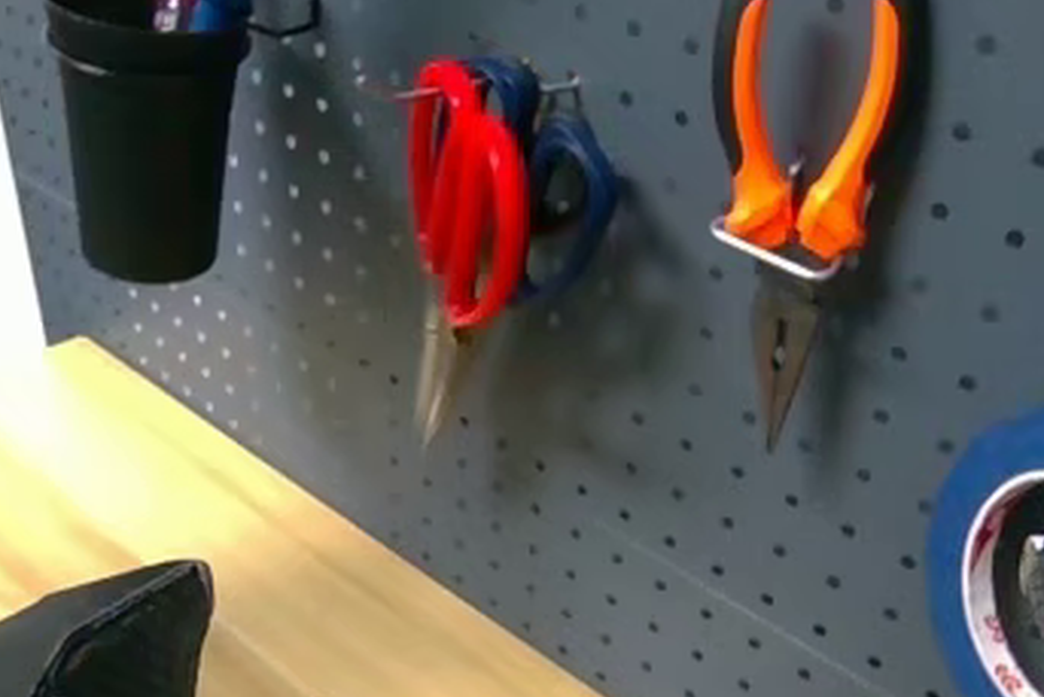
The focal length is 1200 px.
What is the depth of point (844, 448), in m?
0.421
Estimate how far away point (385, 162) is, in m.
0.523
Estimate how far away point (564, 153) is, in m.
0.409
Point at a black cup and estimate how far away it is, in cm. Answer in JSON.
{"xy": [141, 120], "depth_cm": 47.8}
